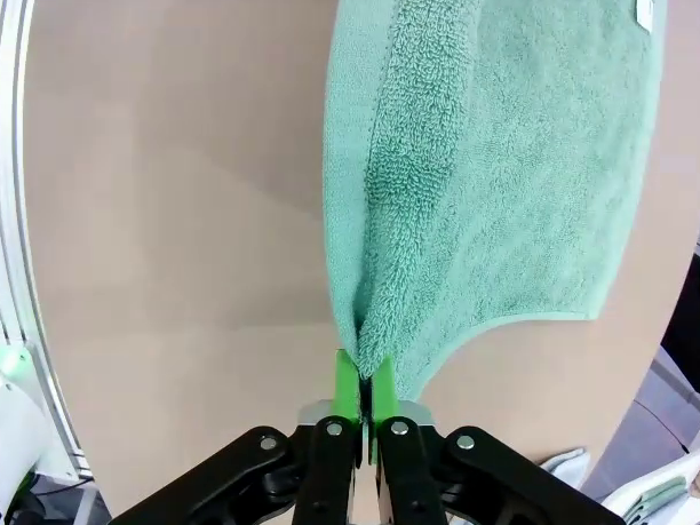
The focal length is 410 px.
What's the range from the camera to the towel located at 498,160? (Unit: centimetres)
24.3 centimetres
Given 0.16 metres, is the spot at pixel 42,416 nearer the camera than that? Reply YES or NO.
NO
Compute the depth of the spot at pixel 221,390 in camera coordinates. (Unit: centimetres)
28.9 centimetres
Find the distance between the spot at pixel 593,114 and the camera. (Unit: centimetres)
24.4 centimetres
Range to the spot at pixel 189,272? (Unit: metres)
0.253 metres
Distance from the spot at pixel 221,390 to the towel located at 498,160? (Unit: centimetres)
25.1 centimetres
